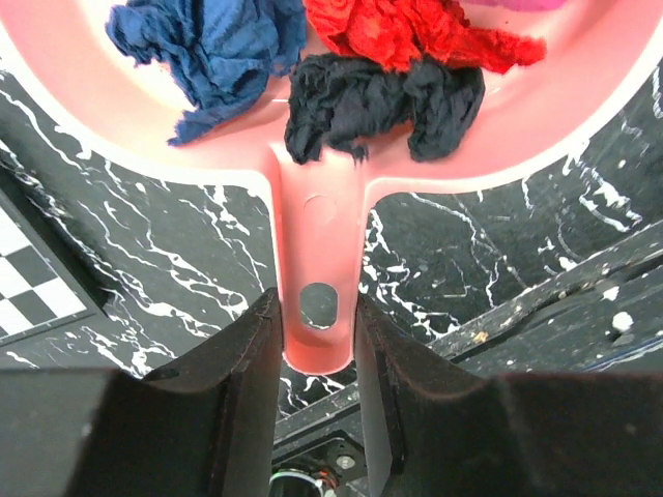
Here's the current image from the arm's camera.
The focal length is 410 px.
The surface at (535, 268) vs the surface at (341, 455), which is nearer the lens? Reply in plain English.
Answer:
Of the surface at (535, 268) and the surface at (341, 455), the shallower in depth is the surface at (535, 268).
The surface at (396, 355) vs the surface at (490, 339), which is nearer the lens? Reply in plain English.
Answer:
Of the surface at (396, 355) and the surface at (490, 339), the shallower in depth is the surface at (396, 355).
The surface at (402, 356) vs the surface at (206, 299), which is nearer the lens? Reply in plain English.
Answer:
Of the surface at (402, 356) and the surface at (206, 299), the shallower in depth is the surface at (402, 356).
Not the pixel distance, the real one: how far is the surface at (396, 355) from the surface at (341, 455), in centimetres? Round it. Reply in plain English.
Answer:
In the real scene, the surface at (396, 355) and the surface at (341, 455) are separated by 41 cm, point to point.
depth of the surface at (536, 107)
I need it in centimetres. Round it. Reply in plain English.
Answer:
Along the camera's viewing axis, the surface at (536, 107) is 10 cm out.
The surface at (206, 299) is how far from the surface at (535, 268), in centimetres? Round it. Reply in plain English.
Answer:
The estimated distance from the surface at (206, 299) to the surface at (535, 268) is 27 cm.
